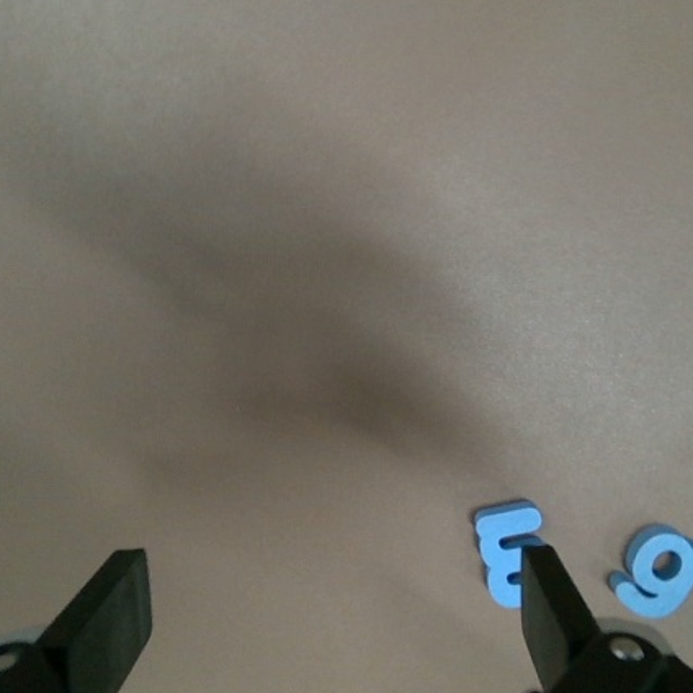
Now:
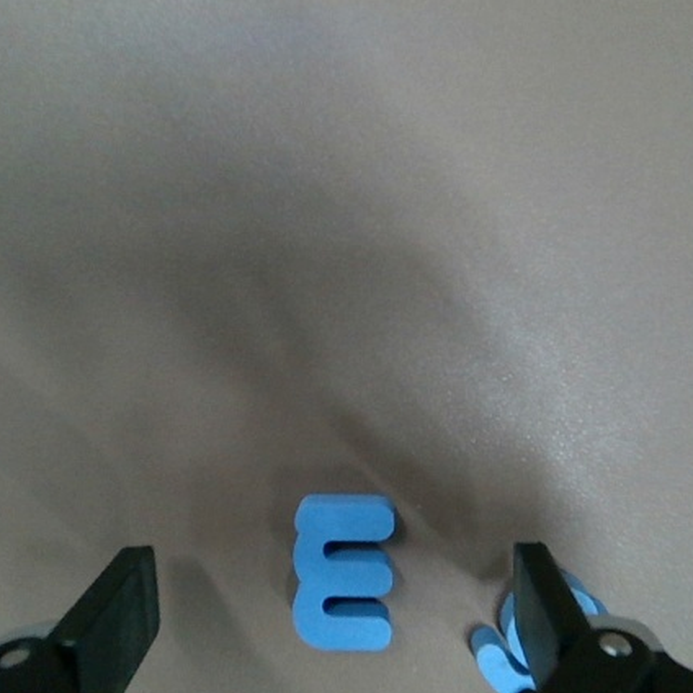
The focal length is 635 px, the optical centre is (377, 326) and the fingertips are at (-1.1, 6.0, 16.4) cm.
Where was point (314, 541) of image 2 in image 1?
[492, 540]
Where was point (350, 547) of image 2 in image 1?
[516, 539]
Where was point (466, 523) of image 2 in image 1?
[584, 504]
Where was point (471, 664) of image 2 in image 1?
[613, 598]
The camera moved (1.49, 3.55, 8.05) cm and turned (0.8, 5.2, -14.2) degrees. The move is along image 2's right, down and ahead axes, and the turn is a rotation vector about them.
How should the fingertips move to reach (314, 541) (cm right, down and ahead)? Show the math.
Match in image 1: (492, 540)
Lens distortion: small
With the camera's turn undone = (492, 540) rotated by (-0.8, -5.2, 14.2) degrees = (378, 563)
Parallax in x = 378 - 314 = 64 px
Pixels from centre = 378 - 377 = 1 px
Depth = (focal length * move right - pixels from centre * move ahead) / parallax = (635 * 1.49 - 1 * 8.05) / 64 = (946.15 - 8.05) / 64 = 938.1 / 64 = 14.7 cm
Right of the camera = (x - centre x) * depth / focal length = (314 - 377) * 14.7 / 635 = -1.5 cm
Down from the camera = (y - centre y) * depth / focal length = (541 - 326) * 14.7 / 635 = 5.0 cm
Offset = (right, down, depth) - fingertips = (-1.5, 5.0, 14.7) - (-1.1, 6.0, 16.4) = (-0.4, -1.0, -1.7) cm
Between the fingers? maybe
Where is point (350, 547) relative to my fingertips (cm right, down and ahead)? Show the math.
Match in image 1: (516, 539)
Lens distortion: small
With the camera's turn undone = (516, 539) rotated by (-0.8, -5.2, 14.2) degrees = (401, 567)
Parallax in x = 401 - 350 = 51 px
Pixels from centre = 401 - 377 = 24 px
Depth = (focal length * move right - pixels from centre * move ahead) / parallax = (635 * 1.49 - 24 * 8.05) / 51 = (946.15 - 193.2) / 51 = 752.95 / 51 = 14.8 cm
Right of the camera = (x - centre x) * depth / focal length = (350 - 377) * 14.8 / 635 = -0.6 cm
Down from the camera = (y - centre y) * depth / focal length = (547 - 326) * 14.8 / 635 = 5.2 cm
Offset = (right, down, depth) - fingertips = (-0.6, 5.2, 14.8) - (-1.1, 6.0, 16.4) = (0.5, -0.8, -1.6) cm
Between the fingers? yes
